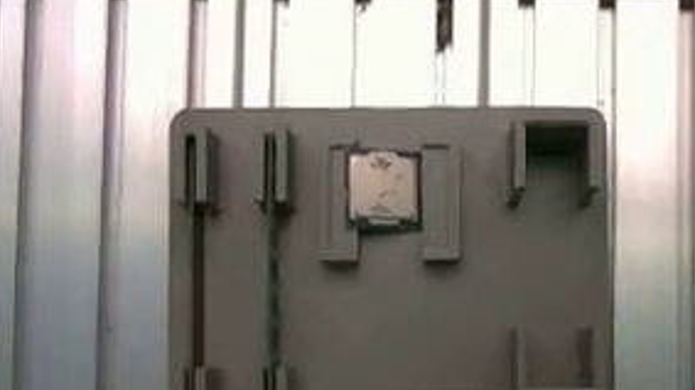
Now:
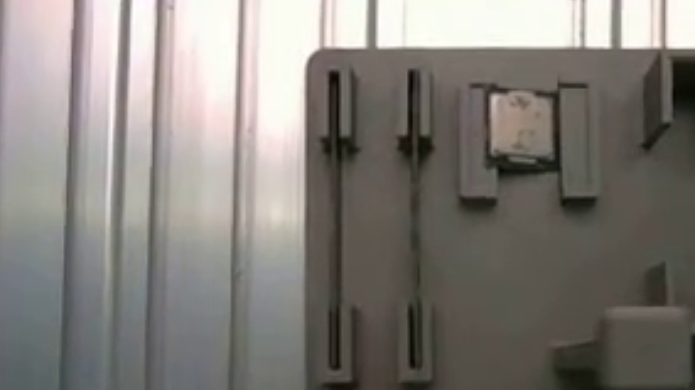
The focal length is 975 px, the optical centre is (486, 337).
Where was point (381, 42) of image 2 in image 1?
[247, 102]
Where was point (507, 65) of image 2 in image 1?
[368, 125]
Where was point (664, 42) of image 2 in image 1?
[532, 99]
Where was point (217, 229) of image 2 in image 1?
[84, 287]
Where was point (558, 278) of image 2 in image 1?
[421, 338]
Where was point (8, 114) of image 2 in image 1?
out of view
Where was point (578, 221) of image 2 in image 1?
[440, 282]
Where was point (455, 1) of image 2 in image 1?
[322, 58]
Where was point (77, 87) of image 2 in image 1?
out of view
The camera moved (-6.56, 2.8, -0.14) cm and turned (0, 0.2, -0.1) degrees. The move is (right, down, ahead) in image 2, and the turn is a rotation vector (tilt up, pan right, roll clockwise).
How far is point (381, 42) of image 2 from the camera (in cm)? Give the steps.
Match in image 1: (247, 102)
Lens distortion: small
Without the rotation = (247, 102) rotated by (0, -0.2, 0.1) degrees = (244, 101)
Shift in x = 244 - 381 = -137 px
Pixels from centre = 244 - 486 = -242 px
Depth = (focal length * move right - pixels from centre * move ahead) / shift = (975 * (-6.56) - (-242) * (-0.14)) / (-137) = (-6396 - 33.88) / (-137) = -6429.88 / (-137) = 46.9 cm
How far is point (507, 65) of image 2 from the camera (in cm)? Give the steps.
Match in image 1: (368, 125)
Lens distortion: small
Without the rotation = (368, 125) rotated by (0, -0.2, 0.1) degrees = (365, 125)
Shift in x = 365 - 507 = -142 px
Pixels from centre = 365 - 486 = -121 px
Depth = (focal length * move right - pixels from centre * move ahead) / shift = (975 * (-6.56) - (-121) * (-0.14)) / (-142) = (-6396 - 16.94) / (-142) = -6412.94 / (-142) = 45.2 cm
